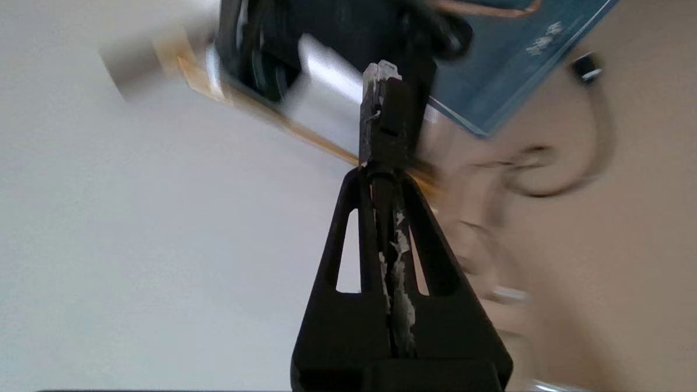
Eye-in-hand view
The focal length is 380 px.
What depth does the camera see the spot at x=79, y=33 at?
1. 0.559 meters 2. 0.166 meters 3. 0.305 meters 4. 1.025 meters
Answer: 1
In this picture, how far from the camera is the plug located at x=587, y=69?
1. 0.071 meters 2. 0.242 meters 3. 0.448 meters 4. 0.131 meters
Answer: 3
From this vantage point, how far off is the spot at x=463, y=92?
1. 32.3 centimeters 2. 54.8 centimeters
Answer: 2
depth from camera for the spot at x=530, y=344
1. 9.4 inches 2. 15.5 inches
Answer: 2
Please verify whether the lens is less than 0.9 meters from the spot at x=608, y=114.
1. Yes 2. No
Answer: 1
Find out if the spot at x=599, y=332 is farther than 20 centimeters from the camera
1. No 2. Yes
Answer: 2
